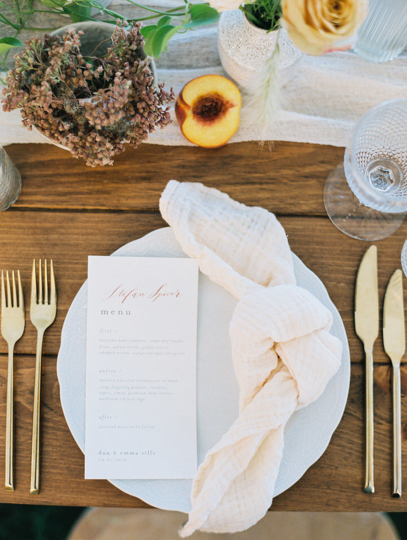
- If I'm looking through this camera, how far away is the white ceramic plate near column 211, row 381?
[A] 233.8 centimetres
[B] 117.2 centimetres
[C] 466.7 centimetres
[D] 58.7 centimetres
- [D] 58.7 centimetres
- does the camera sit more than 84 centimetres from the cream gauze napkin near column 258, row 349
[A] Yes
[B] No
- [B] No
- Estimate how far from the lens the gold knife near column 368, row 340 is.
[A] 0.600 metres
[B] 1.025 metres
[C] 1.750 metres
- [A] 0.600 metres
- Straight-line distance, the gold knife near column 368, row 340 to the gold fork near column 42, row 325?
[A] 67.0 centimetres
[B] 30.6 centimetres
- [B] 30.6 centimetres
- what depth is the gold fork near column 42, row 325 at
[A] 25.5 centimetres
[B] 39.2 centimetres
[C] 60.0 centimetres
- [C] 60.0 centimetres
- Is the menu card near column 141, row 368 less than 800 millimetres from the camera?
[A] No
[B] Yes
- [B] Yes
